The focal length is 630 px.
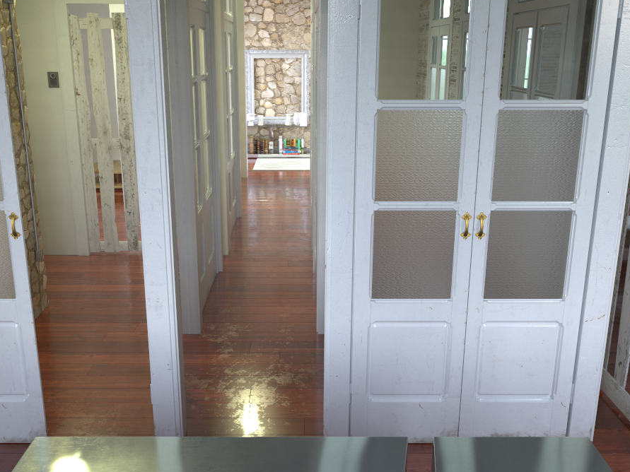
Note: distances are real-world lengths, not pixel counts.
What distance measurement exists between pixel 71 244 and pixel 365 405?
12.2 feet

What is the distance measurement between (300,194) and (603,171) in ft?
18.4

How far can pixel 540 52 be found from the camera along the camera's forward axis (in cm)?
253

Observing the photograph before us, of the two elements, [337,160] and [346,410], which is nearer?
[337,160]

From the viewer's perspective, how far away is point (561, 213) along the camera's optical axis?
273 centimetres

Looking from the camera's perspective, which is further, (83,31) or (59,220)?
(83,31)

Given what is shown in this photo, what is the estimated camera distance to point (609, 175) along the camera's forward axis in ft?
8.73

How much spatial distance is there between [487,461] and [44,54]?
4.83 metres

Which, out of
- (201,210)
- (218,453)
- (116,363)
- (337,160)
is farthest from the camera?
(201,210)

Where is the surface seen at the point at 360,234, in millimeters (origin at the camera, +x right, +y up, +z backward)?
(196, 8, -2723)

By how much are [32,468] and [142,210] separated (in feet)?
3.82

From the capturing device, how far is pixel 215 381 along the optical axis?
11.7 feet

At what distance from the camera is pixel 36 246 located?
4.31 metres

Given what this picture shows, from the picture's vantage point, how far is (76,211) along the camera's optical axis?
218 inches

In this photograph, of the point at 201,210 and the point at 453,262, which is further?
the point at 201,210

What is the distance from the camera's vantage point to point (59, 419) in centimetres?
318

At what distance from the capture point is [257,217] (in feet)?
22.9

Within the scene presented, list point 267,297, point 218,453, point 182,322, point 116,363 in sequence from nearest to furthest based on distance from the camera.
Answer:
point 218,453, point 116,363, point 182,322, point 267,297

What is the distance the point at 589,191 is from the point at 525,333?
70 cm

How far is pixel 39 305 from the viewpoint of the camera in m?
4.39

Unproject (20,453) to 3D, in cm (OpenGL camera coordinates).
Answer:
(-137, -101, -292)

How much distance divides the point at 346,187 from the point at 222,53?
9.97 ft

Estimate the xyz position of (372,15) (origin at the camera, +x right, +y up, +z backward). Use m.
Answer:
(0.23, 0.88, -2.46)
